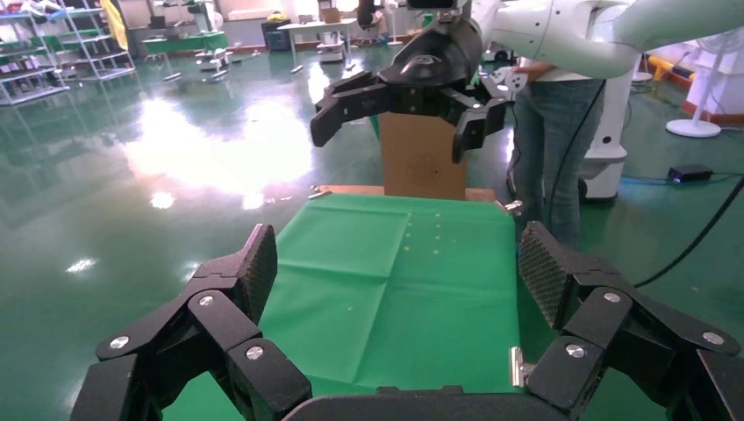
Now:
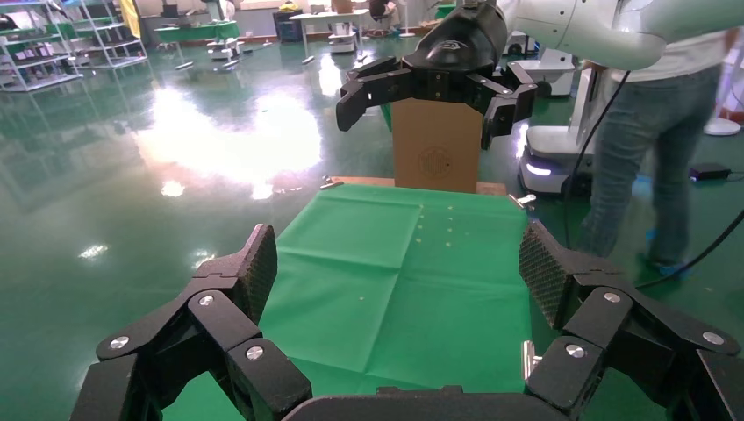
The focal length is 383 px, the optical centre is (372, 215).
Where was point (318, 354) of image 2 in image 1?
[308, 366]
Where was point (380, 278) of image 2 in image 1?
[369, 287]
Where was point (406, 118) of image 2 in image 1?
[392, 128]
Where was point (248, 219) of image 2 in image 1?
[239, 229]
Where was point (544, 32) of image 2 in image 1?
[521, 43]
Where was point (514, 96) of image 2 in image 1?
[484, 110]
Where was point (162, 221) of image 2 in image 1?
[152, 233]
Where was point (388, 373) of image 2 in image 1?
[377, 382]
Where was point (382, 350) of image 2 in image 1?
[372, 359]
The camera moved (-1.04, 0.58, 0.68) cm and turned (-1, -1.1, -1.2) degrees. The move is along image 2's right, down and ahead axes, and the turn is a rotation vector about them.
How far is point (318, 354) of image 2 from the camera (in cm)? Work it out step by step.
Same point in image 1: (308, 366)
Lens distortion: small
Without the rotation = (308, 366) rotated by (1, 1.1, 1.2) degrees = (313, 357)
Shift in x = 313 - 318 = -5 px, too small to triangulate
Estimated depth ≈ 63.7 cm
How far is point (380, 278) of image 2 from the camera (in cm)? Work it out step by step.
Same point in image 1: (369, 287)
Lens distortion: small
Without the rotation = (369, 287) rotated by (1, 1.1, 1.2) degrees = (375, 280)
Shift in x = 375 - 380 = -5 px, too small to triangulate
Estimated depth ≈ 78.1 cm
